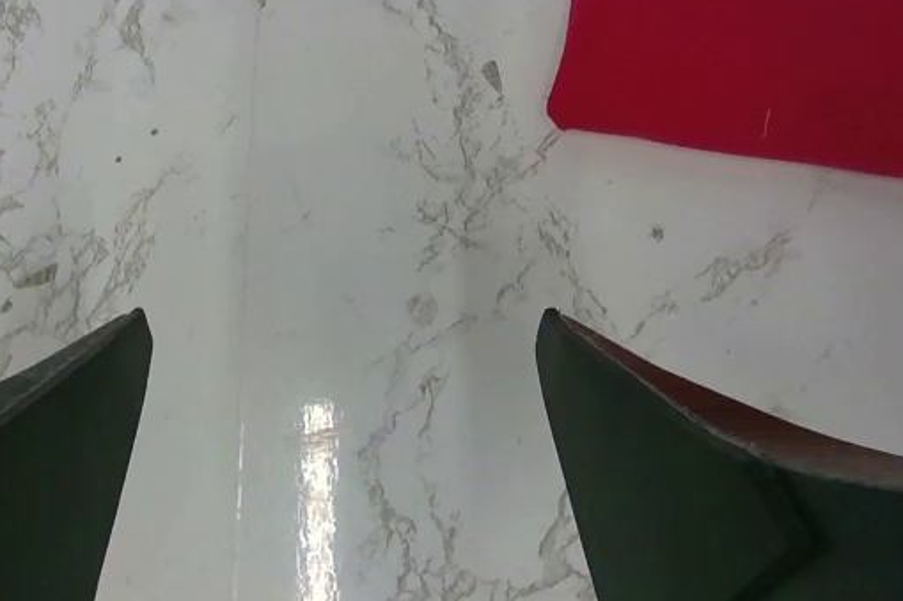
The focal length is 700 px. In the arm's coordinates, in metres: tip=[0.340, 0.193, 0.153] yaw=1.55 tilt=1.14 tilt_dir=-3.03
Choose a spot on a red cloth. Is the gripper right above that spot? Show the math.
Red cloth: at (745, 15)
Where the gripper would land: (442, 374)
Offset right in the image ≈ 0.121 m
Offset up in the image ≈ 0.124 m
Image right, in the arm's axes = (cos(yaw), sin(yaw)) = (cos(1.55), sin(1.55)) = (0.021, 1.000)
Image up, in the arm's axes = (-sin(yaw), cos(yaw)) = (-1.000, 0.021)
Move = offset right · image right + offset up · image up = 0.121 · (0.021, 1.000) + 0.124 · (-1.000, 0.021) = (-0.121, 0.124) m
Goal = tip + move = (0.340, 0.193) + (-0.121, 0.124) = (0.219, 0.317) m
Distance to move = √((-0.121)² + 0.124²) = 0.173 m
Lined up (within 0.02 m)? 0.173 ≥ 0.02, so no
